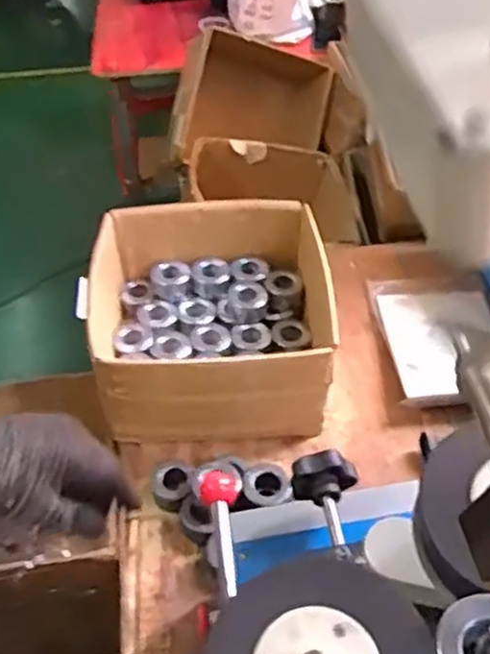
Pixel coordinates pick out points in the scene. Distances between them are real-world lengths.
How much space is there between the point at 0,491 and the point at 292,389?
1.691ft

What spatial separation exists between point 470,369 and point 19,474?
0.324m

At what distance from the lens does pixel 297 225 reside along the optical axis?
109.7cm

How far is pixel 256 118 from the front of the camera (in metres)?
1.826

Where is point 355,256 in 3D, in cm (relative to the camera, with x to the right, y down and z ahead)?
(19.8, -12.6, 127.2)

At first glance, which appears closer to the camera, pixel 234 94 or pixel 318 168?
pixel 318 168

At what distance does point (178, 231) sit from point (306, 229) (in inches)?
8.01

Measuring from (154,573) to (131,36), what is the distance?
5.203 ft

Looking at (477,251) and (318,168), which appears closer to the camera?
(477,251)

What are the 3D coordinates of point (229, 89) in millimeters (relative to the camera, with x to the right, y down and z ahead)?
(-40, -593, 1761)

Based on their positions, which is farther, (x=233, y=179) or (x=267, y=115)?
(x=267, y=115)

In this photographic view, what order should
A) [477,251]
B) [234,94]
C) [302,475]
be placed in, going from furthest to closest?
[234,94] > [302,475] > [477,251]

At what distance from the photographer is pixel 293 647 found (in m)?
0.402

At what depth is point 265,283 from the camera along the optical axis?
111.5 cm

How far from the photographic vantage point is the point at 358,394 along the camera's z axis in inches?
42.08

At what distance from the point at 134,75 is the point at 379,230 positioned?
0.784 m

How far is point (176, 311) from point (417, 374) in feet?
1.253

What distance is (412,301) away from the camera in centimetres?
116.2

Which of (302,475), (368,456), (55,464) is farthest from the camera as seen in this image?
(368,456)

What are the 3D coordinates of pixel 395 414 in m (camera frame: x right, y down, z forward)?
(0.220, 0.128, 1.046)

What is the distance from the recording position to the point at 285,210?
42.55 inches

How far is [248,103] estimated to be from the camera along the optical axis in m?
1.797

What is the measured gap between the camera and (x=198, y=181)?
4.992 feet
